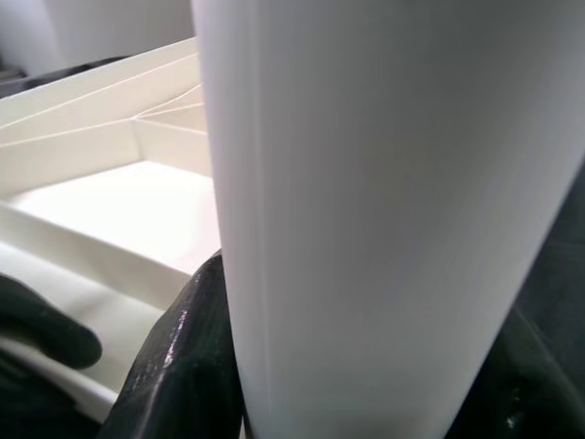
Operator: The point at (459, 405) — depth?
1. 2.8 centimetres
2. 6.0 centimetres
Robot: 2.
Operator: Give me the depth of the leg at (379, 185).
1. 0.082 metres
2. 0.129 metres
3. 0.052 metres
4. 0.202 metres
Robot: 3.
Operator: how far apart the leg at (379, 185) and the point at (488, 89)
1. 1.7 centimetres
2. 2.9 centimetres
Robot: 1.
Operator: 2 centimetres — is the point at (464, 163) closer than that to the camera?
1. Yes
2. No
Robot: 2.
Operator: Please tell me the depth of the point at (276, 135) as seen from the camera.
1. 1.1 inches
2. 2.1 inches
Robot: 2.
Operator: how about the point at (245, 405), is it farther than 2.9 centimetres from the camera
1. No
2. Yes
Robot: 2.
